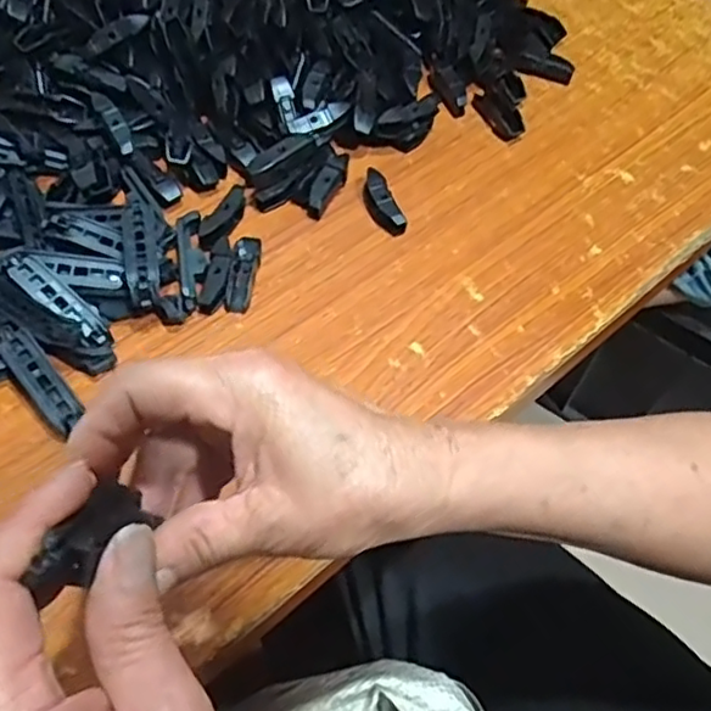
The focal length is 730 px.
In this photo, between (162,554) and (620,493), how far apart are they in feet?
0.565

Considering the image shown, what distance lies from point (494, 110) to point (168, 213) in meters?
0.249

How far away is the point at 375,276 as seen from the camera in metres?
0.465

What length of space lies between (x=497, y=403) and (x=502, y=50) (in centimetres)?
31.9

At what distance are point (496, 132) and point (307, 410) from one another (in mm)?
363

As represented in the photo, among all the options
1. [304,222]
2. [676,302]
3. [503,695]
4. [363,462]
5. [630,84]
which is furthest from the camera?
[676,302]

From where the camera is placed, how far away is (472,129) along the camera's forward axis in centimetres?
54.0

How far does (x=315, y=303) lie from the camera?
0.453m

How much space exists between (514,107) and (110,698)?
0.471 meters

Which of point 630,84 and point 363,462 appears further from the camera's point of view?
point 630,84

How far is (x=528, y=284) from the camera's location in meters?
0.465

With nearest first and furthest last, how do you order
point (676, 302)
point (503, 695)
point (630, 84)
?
point (503, 695), point (630, 84), point (676, 302)

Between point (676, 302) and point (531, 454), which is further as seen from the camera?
point (676, 302)

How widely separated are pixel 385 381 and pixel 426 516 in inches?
6.60

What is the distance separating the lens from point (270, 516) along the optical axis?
0.247 metres

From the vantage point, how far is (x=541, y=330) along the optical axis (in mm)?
446

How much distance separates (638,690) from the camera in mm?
427

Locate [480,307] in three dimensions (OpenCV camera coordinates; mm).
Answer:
(78, -30, 455)

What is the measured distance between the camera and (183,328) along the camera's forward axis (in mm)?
437

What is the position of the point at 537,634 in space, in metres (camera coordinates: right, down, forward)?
(0.114, 0.175, 0.454)

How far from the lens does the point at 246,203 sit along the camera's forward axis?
492 millimetres

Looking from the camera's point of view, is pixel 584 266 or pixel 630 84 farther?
pixel 630 84

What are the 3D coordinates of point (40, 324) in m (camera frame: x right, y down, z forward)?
(-0.174, -0.017, 0.401)
